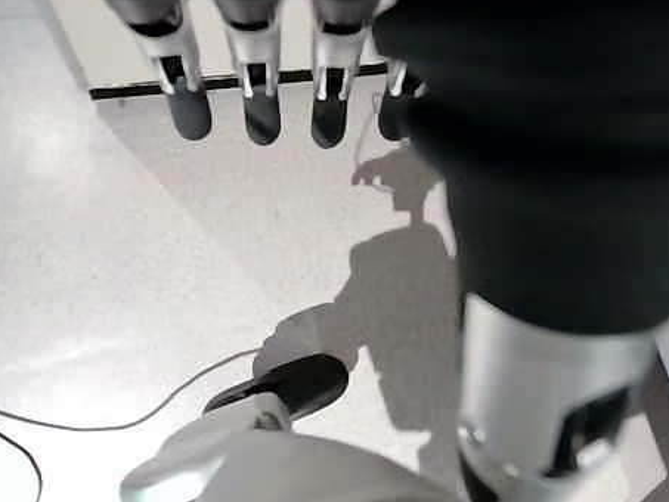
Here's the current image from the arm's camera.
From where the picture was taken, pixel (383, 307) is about 0.681 m away.
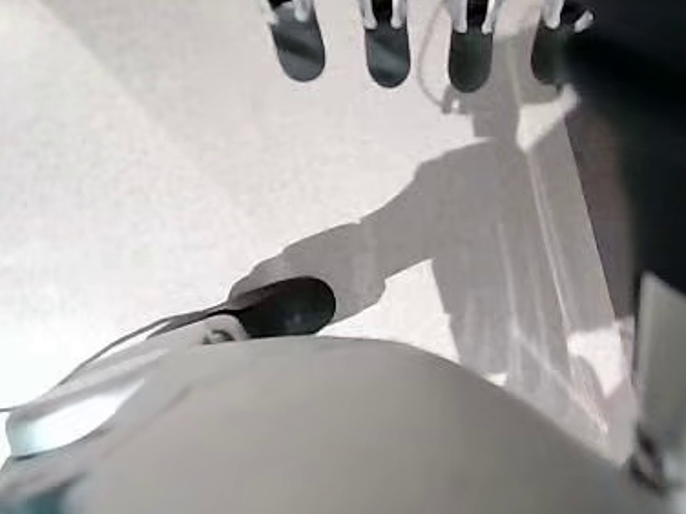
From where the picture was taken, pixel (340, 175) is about 0.709 m away.
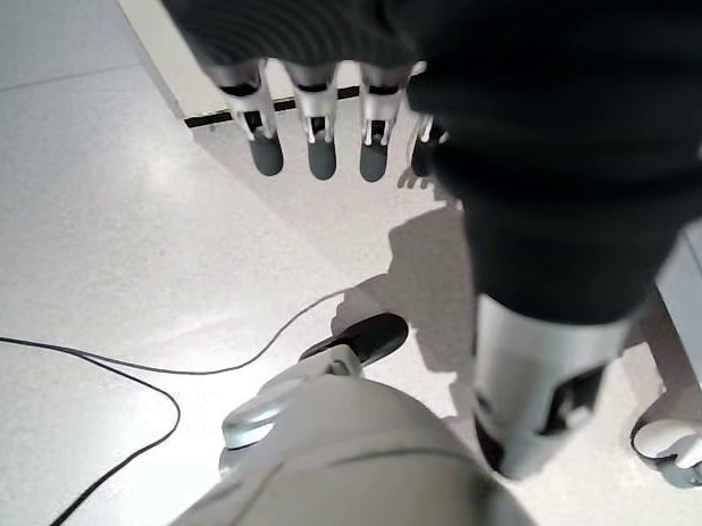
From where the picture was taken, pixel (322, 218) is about 0.682 m away.
